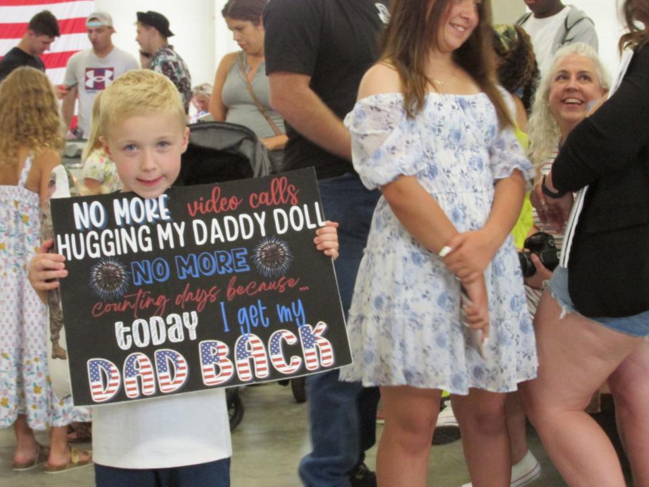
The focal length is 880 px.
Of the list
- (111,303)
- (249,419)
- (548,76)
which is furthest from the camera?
(249,419)

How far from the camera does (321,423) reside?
2730 mm

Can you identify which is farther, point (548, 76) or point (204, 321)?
point (548, 76)

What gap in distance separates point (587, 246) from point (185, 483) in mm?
1120

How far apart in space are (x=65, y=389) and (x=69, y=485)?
4.94 ft

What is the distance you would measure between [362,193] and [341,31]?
1.61ft

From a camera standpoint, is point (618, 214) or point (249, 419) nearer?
point (618, 214)

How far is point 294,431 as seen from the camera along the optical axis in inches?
161

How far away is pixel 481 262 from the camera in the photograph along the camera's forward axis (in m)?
2.16

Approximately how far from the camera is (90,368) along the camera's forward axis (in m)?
1.90

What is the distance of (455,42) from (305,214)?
0.65 m

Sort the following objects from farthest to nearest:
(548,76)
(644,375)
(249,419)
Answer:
(249,419) > (548,76) > (644,375)

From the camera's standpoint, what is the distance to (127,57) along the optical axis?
22.8 feet

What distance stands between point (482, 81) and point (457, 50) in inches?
4.4

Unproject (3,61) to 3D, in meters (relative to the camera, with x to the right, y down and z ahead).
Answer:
(-2.55, -1.44, 6.94)

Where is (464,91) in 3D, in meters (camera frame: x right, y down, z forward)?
(0.37, -0.40, 2.31)

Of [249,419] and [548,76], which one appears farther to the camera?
[249,419]

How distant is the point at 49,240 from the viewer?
1.97 meters

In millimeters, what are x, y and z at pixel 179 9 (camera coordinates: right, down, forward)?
(-1669, -2696, 10078)

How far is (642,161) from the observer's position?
7.00 ft

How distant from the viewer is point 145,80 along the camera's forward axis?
198 centimetres

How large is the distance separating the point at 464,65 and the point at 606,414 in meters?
2.43

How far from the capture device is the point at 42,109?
12.5ft
